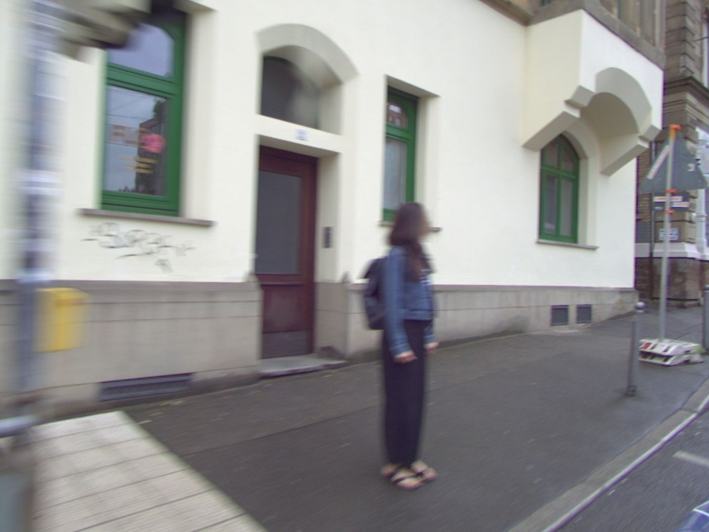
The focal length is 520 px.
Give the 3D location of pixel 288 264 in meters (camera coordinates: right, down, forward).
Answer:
(-0.91, -0.03, 7.04)

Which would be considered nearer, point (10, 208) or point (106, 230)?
point (10, 208)

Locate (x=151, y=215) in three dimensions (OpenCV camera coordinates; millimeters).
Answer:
(-1702, -405, 4204)

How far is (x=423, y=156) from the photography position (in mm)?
7174

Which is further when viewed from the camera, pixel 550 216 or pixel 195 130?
pixel 550 216

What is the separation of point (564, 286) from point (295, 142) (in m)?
5.96

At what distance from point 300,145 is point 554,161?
23.4 ft

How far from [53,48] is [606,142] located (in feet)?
35.8

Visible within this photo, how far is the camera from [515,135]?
8.45m

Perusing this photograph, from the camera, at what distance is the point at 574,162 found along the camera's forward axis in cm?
1078

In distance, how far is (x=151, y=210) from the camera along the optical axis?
458 cm

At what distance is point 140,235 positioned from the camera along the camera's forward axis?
13.8 feet

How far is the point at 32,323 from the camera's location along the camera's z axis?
3555mm

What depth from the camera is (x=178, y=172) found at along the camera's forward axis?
4.76 metres

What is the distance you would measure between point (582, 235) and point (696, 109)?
6634 mm

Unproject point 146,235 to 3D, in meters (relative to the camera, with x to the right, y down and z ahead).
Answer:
(-1.76, -0.24, 4.24)

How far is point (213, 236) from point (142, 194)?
735mm

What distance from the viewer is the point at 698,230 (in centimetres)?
1434

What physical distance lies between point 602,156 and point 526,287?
373cm

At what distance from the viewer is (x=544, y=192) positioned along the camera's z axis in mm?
9812

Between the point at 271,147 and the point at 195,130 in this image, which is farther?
the point at 271,147

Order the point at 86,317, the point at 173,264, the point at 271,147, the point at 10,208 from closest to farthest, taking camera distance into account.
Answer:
the point at 10,208 < the point at 86,317 < the point at 173,264 < the point at 271,147

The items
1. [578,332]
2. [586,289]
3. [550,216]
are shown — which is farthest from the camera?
[550,216]
